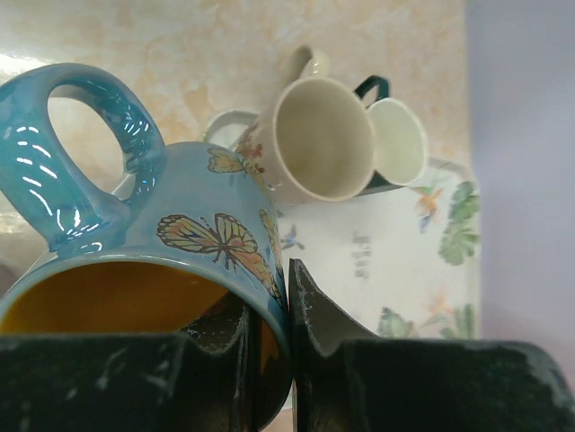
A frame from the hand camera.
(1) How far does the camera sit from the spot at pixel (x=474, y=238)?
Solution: 56.3 centimetres.
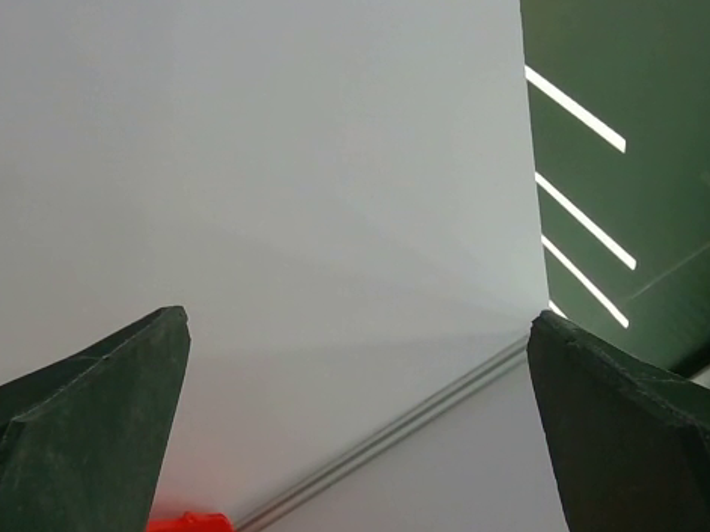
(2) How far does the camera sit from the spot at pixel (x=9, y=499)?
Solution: 7.6 centimetres.
